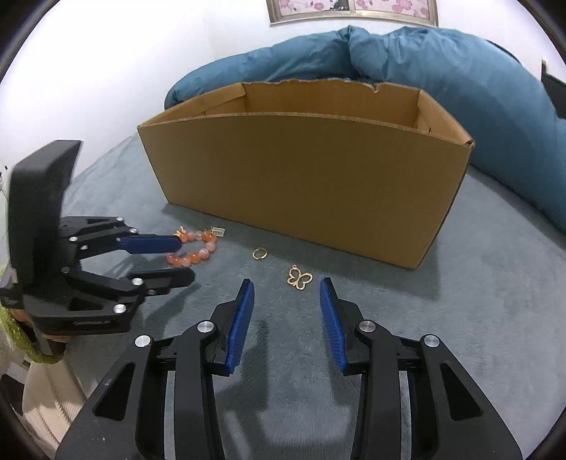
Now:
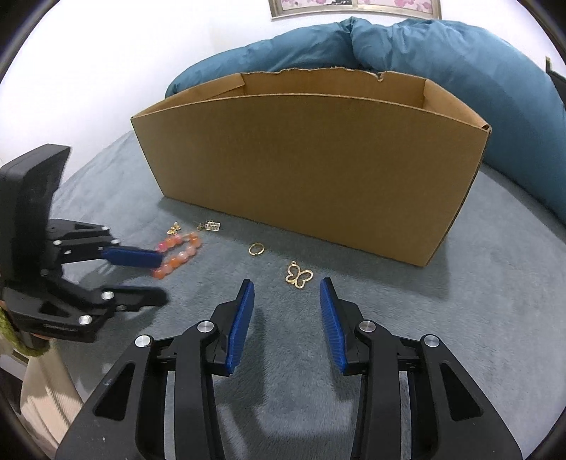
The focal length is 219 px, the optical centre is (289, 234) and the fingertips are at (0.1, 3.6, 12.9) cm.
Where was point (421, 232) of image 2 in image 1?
[411, 238]
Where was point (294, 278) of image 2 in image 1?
[295, 280]
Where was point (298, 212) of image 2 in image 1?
[298, 220]
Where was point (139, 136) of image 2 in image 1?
[145, 145]
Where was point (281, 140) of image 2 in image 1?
[283, 155]
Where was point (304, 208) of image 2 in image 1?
[304, 216]
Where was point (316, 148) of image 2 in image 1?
[315, 162]
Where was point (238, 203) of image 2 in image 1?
[242, 211]
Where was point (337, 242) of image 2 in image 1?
[334, 247]
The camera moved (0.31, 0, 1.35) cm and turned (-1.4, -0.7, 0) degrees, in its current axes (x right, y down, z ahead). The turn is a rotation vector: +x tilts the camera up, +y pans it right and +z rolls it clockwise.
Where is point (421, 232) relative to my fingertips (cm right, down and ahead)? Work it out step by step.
Same point in image 1: (411, 238)
Lens distortion: too large to triangulate
Depth by eye ≈ 12.3 cm
Right of the camera ≈ 8.5 cm
Down from the camera ≈ -0.1 cm
Offset = (right, down, depth) - fingertips = (8.5, -0.1, 12.3) - (0.1, 3.6, 12.9) = (8.4, -3.7, -0.6) cm
Is that point where the fingertips would close? no
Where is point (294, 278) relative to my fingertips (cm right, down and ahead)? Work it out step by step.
Same point in image 1: (295, 280)
Lens distortion: small
With the camera's turn undone = (295, 280) rotated by (1.4, 0.7, 0) degrees = (298, 274)
Disparity in x = 298 - 294 = 4 px, too small to triangulate
Depth by eye ≈ 15.3 cm
Right of the camera = (x - centre x) × depth / focal length = (294 - 289) × 15.3 / 219 = 0.3 cm
Down from the camera = (y - centre y) × depth / focal length = (278 - 234) × 15.3 / 219 = 3.1 cm
Offset = (right, down, depth) - fingertips = (0.3, 3.1, 15.3) - (0.1, 3.6, 12.9) = (0.2, -0.5, 2.4) cm
Is that point where the fingertips would close? no
